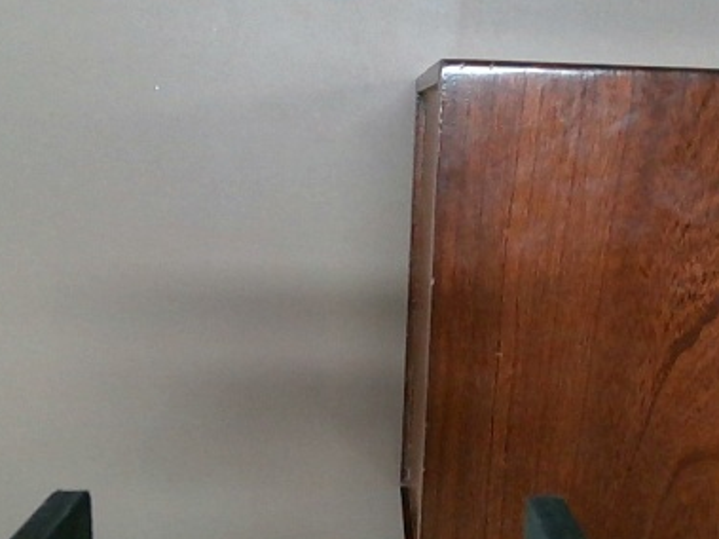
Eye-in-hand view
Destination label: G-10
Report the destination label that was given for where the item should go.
The destination label is G-10.
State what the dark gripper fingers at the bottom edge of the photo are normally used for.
Gripping and holding objects
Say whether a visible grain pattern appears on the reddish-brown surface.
Yes, grain is visible.
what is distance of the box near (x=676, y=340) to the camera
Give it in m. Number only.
0.39
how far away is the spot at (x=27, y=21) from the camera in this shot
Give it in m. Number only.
0.56
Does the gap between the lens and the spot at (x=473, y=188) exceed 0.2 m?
yes
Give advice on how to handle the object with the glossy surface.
Handle it gently and avoid scraping its polished surface or knocking its edges.
